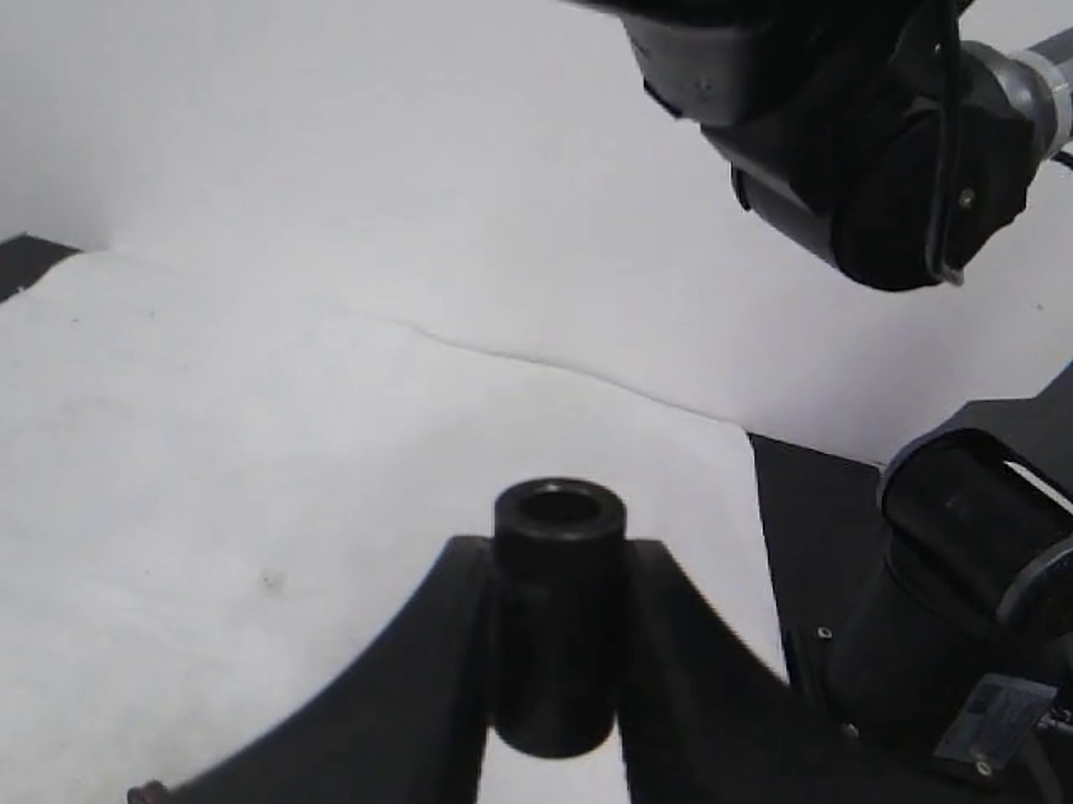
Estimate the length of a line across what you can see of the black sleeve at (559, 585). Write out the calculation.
True size ≈ 3.6 cm
Opposite edges: (558, 477), (563, 757)
Size in pixels = √((563 − 558)² + (757 − 477)²) = 280 px
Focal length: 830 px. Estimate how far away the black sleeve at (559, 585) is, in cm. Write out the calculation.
Distance from the camera = focal length × true size ÷ size in pixels = 830 × 3.6 ÷ 280 = 10.7 cm
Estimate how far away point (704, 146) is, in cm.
60.3
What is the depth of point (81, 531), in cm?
44.7
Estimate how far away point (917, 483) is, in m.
0.412
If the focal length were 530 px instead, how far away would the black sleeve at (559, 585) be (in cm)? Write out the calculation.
Distance from the camera = focal length × true size ÷ size in pixels = 530 × 3.6 ÷ 280 = 6.8 cm
